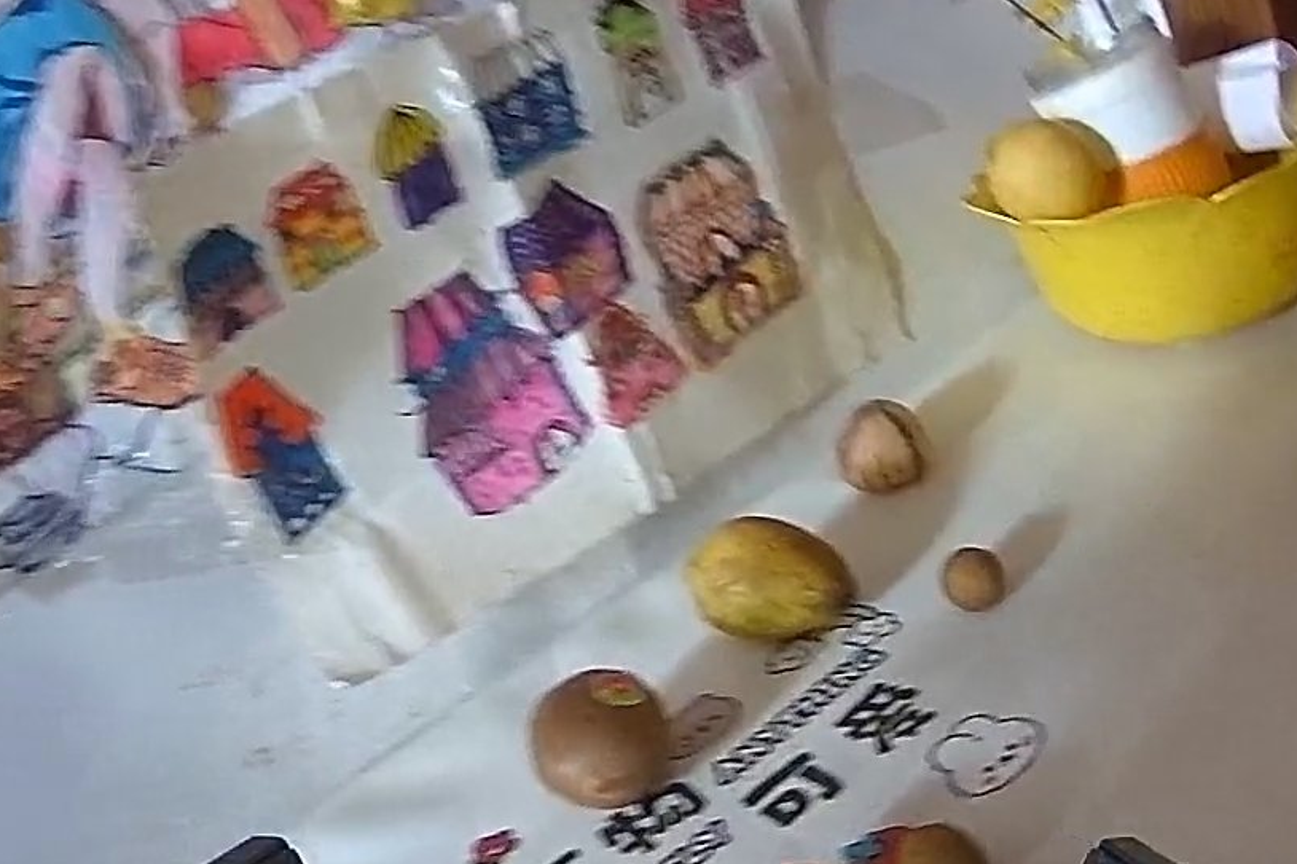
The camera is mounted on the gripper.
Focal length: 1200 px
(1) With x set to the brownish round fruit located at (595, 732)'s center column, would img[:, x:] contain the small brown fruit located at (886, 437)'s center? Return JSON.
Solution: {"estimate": "yes"}
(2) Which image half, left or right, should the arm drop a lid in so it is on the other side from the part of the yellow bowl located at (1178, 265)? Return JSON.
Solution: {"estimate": "left"}
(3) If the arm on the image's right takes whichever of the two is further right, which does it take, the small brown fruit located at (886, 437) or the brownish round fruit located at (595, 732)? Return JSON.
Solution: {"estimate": "the small brown fruit"}
